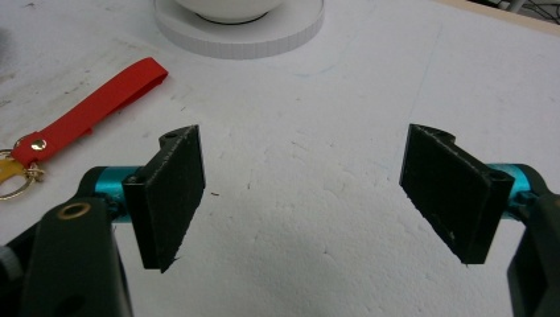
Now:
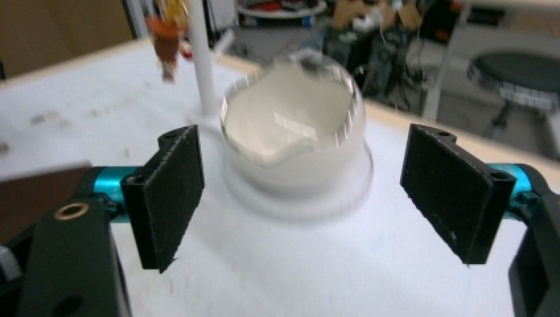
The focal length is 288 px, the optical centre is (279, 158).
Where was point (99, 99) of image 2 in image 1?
out of view
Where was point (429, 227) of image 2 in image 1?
[381, 56]
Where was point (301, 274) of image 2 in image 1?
[247, 98]
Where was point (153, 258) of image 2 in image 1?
on the gripper
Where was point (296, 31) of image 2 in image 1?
out of view
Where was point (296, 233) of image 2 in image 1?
[241, 66]
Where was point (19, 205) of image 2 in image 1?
out of view
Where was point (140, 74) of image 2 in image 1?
out of view
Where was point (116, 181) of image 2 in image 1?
on the gripper
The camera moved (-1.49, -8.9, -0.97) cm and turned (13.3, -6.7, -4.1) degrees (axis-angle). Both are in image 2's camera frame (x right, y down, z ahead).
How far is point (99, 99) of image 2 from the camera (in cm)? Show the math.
In image 1: out of view, so can't triangulate
Depth ~ 44.4 cm
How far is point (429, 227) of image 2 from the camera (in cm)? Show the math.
In image 1: (381, 56)
Lens distortion: small
Corrected for the turn = (381, 56) rotated by (-13.3, 6.7, 4.1) degrees = (419, 132)
Parallax in y = 132 - 227 = -95 px
Pixels from centre = 132 - 158 = -26 px
Depth = (focal length * move down - pixels from centre * move ahead) / parallax = (288 * (-8.9) - (-26) * (-0.97)) / (-95) = (-2563.2 - 25.22) / (-95) = -2588.42 / (-95) = 27.2 cm
